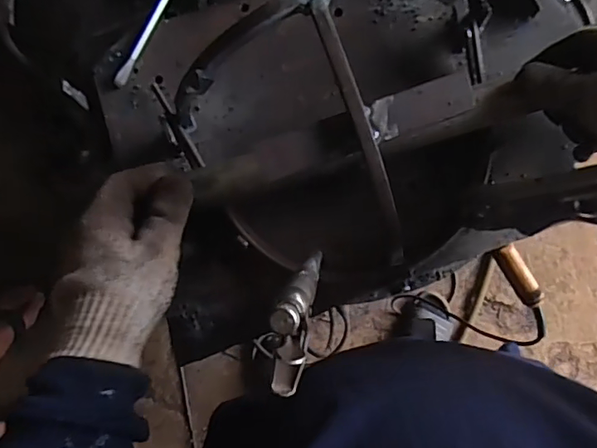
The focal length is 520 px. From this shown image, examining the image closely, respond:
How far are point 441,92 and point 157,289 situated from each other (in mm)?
222

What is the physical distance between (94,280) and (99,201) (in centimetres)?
6.4

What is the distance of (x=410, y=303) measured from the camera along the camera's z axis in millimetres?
1186

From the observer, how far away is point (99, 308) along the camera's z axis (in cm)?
31.7

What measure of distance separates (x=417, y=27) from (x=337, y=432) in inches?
13.54

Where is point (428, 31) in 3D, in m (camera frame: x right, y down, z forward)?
(0.109, -0.160, 0.445)

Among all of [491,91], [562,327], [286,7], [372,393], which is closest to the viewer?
[372,393]

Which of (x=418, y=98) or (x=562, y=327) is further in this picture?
(x=562, y=327)

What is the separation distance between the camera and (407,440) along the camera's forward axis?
231mm

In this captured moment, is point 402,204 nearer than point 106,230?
No

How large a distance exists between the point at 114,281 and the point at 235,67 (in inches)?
8.53

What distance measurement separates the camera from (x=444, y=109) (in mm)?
337

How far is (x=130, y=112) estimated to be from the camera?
1.477 feet

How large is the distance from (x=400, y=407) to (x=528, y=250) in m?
1.115

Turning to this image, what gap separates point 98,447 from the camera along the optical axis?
0.293 metres

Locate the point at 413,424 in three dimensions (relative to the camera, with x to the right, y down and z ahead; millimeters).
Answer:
(55, 95, 239)

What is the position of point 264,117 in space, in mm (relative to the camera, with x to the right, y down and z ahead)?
(-28, -88, 443)

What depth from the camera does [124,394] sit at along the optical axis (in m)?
0.316

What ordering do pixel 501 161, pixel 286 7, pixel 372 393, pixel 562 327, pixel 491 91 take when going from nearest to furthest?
pixel 372 393 → pixel 286 7 → pixel 491 91 → pixel 501 161 → pixel 562 327

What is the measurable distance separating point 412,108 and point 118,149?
0.248 m

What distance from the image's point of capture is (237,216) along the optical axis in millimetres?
421

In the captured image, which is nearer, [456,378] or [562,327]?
[456,378]

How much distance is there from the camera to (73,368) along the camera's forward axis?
302 mm
